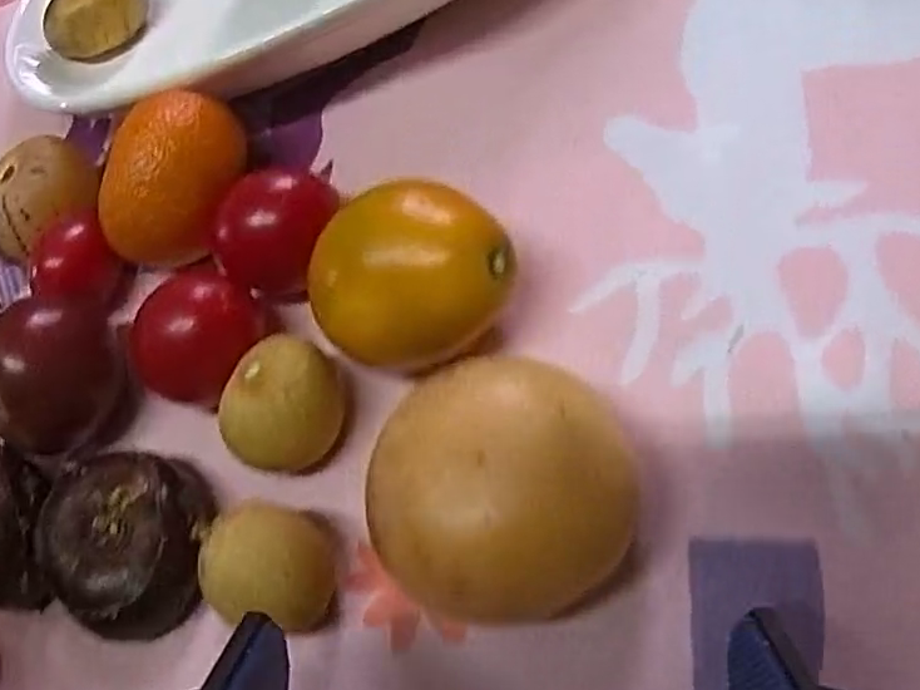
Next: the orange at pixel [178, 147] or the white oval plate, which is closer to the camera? orange
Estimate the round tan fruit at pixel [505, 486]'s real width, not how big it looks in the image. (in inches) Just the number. 1.7
